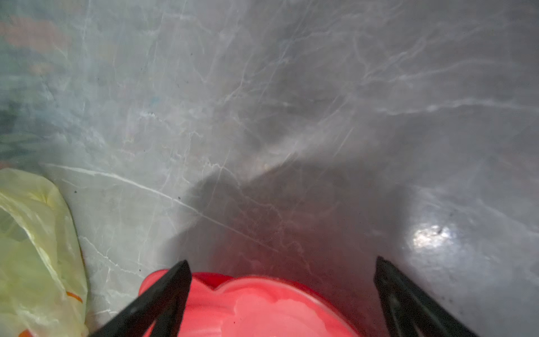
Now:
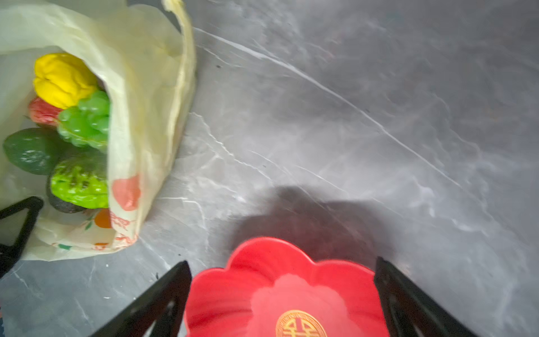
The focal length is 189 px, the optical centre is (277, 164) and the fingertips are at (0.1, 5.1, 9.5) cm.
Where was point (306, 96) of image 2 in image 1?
[135, 199]
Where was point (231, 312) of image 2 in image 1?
out of view
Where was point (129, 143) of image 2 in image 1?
out of view
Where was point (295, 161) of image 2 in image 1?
[155, 259]
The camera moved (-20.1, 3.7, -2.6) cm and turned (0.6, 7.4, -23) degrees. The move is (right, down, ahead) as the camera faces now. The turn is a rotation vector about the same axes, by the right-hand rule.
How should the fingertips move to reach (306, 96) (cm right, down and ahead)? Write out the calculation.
Match in image 1: (135, 199)
Lens distortion: small
With the camera's turn undone = (135, 199) rotated by (-0.6, -7.4, 23) degrees = (90, 135)
Disparity in x = 90 - 306 = -216 px
Pixels from centre = 90 - 277 = -187 px
Depth = (focal length * move right - pixels from centre * move ahead) / disparity = (189 * (-20.1) - (-187) * (-2.6)) / (-216) = (-3798.9 - 486.2) / (-216) = -4285.1 / (-216) = 19.8 cm
Right of the camera ≈ 3.0 cm
Down from the camera ≈ -6.6 cm
Offset = (right, down, depth) - fingertips = (3.0, -6.6, 19.8) - (0.1, 5.1, 9.5) = (2.9, -11.7, 10.3) cm
If I closed now, would that point be between the fingertips? no
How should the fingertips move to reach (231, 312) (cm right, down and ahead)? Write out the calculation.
Match in image 1: out of view, so can't triangulate
Estimated depth ≈ 22.3 cm
Right of the camera ≈ -5.5 cm
Down from the camera ≈ 16.3 cm
Offset = (right, down, depth) - fingertips = (-5.5, 16.3, 22.3) - (0.1, 5.1, 9.5) = (-5.6, 11.2, 12.8) cm
If I closed now, would that point be between the fingertips? no
